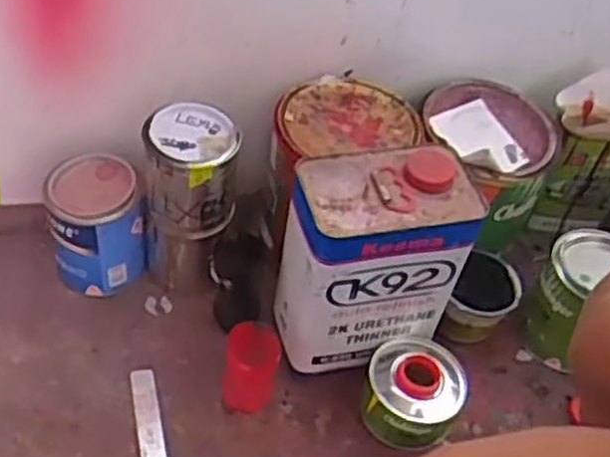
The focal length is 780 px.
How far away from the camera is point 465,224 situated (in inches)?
29.38

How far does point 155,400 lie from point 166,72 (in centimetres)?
41.5

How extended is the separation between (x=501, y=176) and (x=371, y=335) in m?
0.229

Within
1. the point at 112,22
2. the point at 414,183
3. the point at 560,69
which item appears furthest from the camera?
the point at 560,69

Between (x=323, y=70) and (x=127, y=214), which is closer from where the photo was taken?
(x=127, y=214)

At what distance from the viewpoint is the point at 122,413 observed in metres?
0.827

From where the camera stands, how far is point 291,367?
86.9 centimetres

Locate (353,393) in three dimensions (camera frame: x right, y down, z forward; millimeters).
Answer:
(54, 187, 893)

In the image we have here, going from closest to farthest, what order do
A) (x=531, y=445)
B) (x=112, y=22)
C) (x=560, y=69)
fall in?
(x=531, y=445), (x=112, y=22), (x=560, y=69)

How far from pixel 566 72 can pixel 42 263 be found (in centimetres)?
71.4

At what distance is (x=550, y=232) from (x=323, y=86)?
395 mm

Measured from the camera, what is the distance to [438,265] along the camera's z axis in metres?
0.781

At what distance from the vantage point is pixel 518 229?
3.333 ft

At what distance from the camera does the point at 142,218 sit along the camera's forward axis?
883 millimetres

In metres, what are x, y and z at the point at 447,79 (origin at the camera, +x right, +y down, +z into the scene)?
(0.180, -0.190, 1.006)

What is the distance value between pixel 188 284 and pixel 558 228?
506 mm

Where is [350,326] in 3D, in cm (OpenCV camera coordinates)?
(4.7, 10.1, 81.9)

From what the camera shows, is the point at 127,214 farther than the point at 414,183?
Yes

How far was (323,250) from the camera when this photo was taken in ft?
2.358

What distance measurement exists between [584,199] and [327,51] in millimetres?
403

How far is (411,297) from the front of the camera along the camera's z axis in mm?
813

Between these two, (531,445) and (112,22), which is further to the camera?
(112,22)

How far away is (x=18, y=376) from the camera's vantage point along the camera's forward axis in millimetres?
830
